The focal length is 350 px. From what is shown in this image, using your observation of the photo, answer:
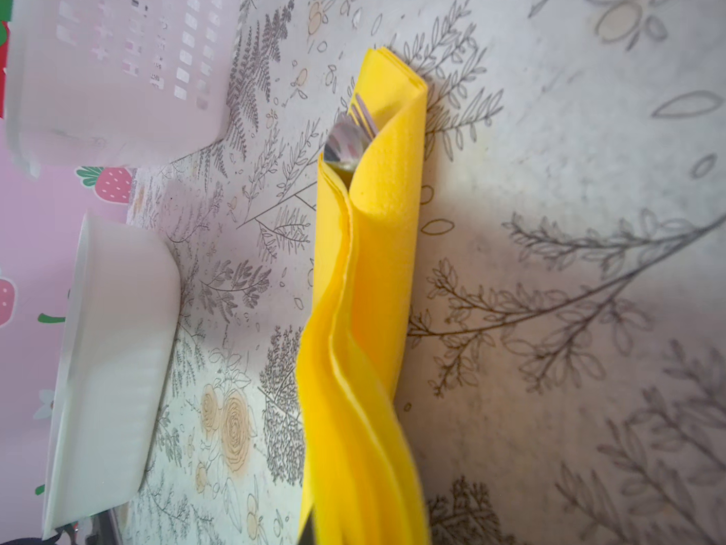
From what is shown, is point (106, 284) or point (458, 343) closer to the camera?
point (458, 343)

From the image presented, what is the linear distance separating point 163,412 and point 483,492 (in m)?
0.29

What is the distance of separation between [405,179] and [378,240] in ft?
0.06

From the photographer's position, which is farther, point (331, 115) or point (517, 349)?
point (331, 115)

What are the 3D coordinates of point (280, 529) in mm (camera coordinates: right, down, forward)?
(-34, 100, 145)

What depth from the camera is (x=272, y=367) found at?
0.539ft

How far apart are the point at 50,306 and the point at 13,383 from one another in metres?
0.12

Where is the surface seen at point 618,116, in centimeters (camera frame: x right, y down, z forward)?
(5.2, -3.0, 7.0)

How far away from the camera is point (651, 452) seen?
0.06 metres

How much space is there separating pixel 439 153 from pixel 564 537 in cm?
9.2

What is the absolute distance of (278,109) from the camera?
0.19m

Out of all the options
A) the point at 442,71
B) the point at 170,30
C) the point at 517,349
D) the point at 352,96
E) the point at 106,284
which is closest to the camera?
the point at 517,349

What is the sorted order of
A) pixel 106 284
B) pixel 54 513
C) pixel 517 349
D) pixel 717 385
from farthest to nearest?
pixel 54 513 → pixel 106 284 → pixel 517 349 → pixel 717 385

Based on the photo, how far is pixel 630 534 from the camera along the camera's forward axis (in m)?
0.06

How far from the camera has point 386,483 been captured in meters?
0.07

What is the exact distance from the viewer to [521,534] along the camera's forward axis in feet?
0.25

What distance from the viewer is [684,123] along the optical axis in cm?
6.3

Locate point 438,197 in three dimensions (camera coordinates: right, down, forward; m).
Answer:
(0.022, -0.021, 0.102)

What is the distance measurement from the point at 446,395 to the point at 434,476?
0.068 ft

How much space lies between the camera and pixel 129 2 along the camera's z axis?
0.609 feet

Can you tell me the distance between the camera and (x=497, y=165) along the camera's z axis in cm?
8.9

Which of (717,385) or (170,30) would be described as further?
(170,30)

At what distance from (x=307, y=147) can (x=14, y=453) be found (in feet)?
2.33
